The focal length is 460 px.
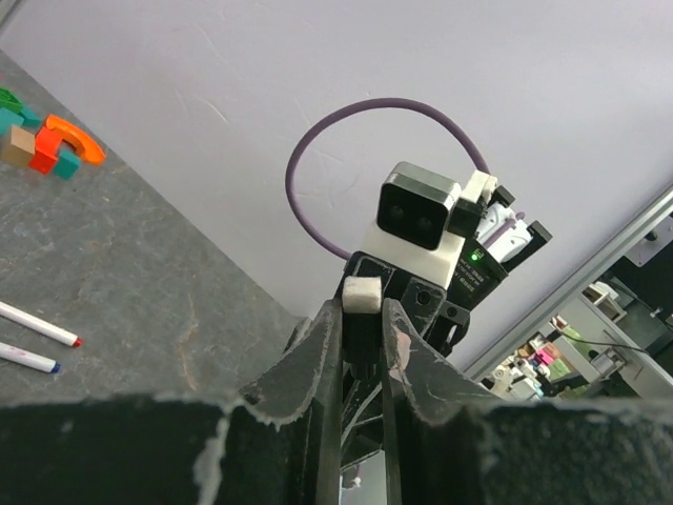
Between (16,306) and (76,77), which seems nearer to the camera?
(16,306)

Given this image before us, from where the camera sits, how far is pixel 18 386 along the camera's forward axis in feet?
1.13

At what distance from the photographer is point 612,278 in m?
0.90

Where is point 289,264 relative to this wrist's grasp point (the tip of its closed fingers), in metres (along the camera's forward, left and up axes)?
(0.671, 0.091, -0.003)

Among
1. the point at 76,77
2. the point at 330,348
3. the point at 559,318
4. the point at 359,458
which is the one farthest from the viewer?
the point at 559,318

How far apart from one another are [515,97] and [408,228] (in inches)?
23.03

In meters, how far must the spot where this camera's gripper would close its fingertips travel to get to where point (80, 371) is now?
0.34

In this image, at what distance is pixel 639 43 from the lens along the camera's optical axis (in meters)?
0.70

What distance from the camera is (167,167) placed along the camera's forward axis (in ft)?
2.65

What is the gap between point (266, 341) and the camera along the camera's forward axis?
669 mm

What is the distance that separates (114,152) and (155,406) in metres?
0.88

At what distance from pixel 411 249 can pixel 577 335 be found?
0.83m

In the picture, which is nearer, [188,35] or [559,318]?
[188,35]

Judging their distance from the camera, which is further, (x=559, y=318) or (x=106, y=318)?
(x=559, y=318)

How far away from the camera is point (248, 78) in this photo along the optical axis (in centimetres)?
77.0

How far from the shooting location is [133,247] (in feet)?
1.95

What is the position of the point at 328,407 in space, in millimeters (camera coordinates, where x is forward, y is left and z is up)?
(81, 1, -28)

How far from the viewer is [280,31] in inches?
29.55

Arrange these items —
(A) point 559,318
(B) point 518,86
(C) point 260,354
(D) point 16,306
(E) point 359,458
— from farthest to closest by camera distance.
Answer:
(A) point 559,318
(B) point 518,86
(C) point 260,354
(D) point 16,306
(E) point 359,458

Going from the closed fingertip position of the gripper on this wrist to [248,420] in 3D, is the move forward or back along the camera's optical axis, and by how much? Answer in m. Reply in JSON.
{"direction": "back", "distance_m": 0.109}

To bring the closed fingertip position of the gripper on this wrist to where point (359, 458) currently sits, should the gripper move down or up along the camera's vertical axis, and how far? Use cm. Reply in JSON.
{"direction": "down", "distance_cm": 9.0}

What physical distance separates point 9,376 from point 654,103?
0.92 m

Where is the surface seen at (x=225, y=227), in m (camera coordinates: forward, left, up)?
(0.817, 0.194, 0.043)

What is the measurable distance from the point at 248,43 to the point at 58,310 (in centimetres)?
52.9

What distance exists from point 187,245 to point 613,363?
853mm

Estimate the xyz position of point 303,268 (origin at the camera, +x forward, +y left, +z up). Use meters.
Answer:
(0.819, 0.058, -0.029)

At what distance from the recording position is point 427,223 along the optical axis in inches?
10.27
